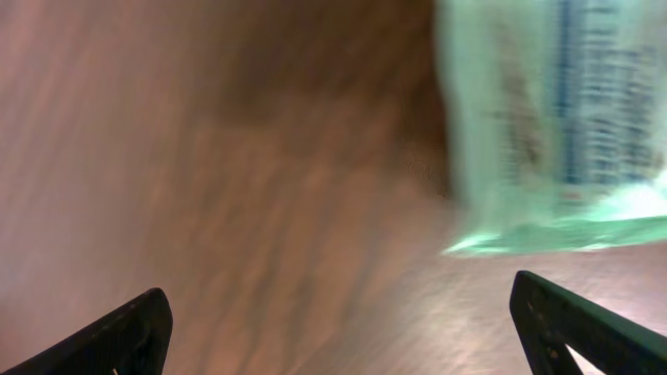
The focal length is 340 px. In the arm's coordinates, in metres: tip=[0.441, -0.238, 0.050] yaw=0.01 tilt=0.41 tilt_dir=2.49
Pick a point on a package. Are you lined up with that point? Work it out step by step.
Package: pixel (552, 63)
Going straight down, the gripper lands at: (375, 241)
Gap right in the picture ≈ 0.060 m
Gap up in the picture ≈ 0.071 m
Picture right, in the arm's axes = (cos(yaw), sin(yaw)) = (cos(0.01), sin(0.01)) = (1.000, 0.010)
Picture up, in the arm's axes = (-sin(yaw), cos(yaw)) = (-0.010, 1.000)
Move = gap right × picture right + gap up × picture up = 0.060 × (1.000, 0.010) + 0.071 × (-0.010, 1.000) = (0.059, 0.072) m
Target = tip + move = (0.441, -0.238) + (0.059, 0.072) = (0.500, -0.166) m
Length of the move = √(0.059² + 0.072²) = 0.093 m
Lined up (within 0.02 m)? 0.093 ≥ 0.02, so no
